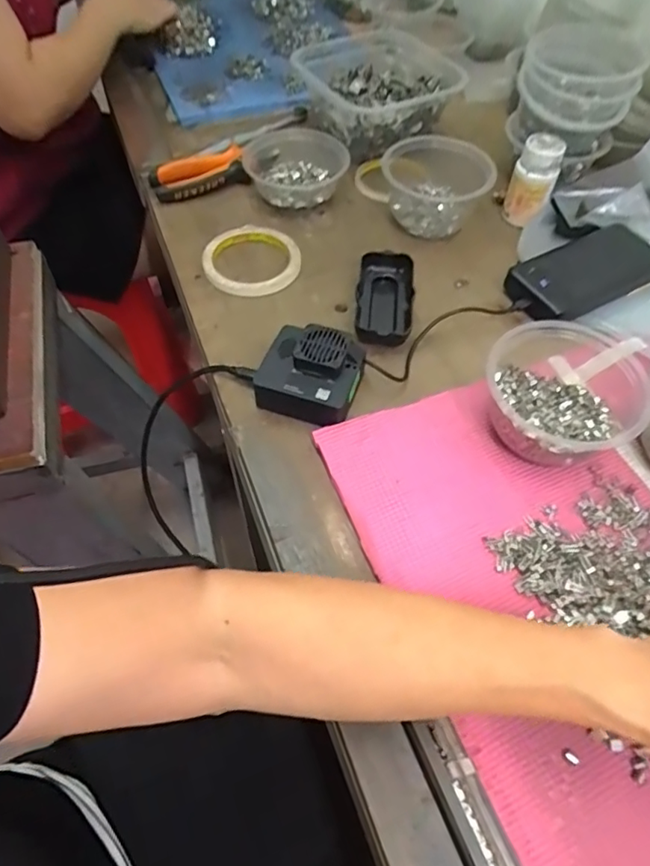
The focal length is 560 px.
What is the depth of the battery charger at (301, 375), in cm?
46.3
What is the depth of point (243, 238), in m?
0.558
